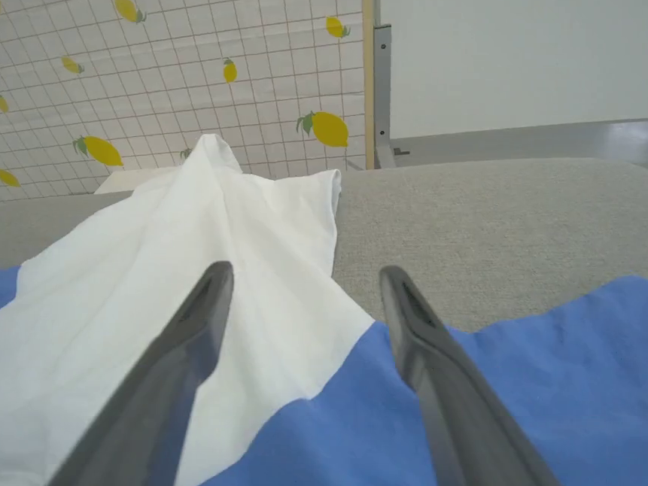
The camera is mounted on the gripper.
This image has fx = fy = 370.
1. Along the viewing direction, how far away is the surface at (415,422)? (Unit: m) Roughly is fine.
0.18m
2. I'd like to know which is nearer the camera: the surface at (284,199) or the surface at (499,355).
The surface at (499,355)
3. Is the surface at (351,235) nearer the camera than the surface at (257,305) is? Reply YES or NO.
NO
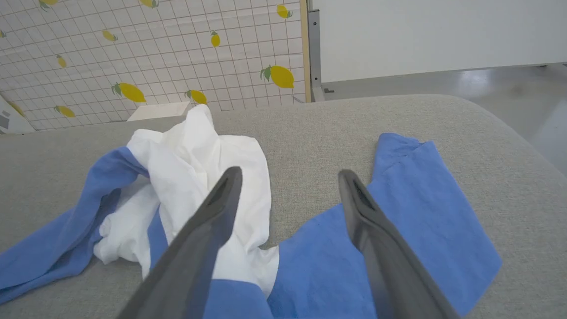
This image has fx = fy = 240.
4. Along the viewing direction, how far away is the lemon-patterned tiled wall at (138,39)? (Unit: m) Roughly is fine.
0.80m
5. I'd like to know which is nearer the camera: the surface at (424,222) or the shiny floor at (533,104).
The surface at (424,222)
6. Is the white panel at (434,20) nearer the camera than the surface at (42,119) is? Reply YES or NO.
YES
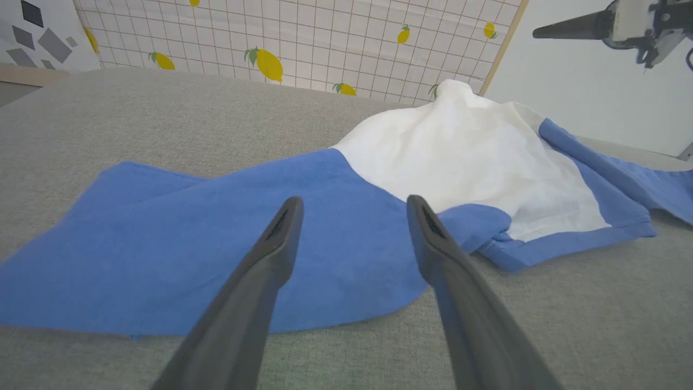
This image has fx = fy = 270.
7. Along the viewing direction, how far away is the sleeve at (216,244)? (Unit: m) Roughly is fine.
0.16m
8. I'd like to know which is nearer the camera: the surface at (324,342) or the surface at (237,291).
The surface at (237,291)
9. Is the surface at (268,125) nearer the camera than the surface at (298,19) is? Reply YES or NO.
YES
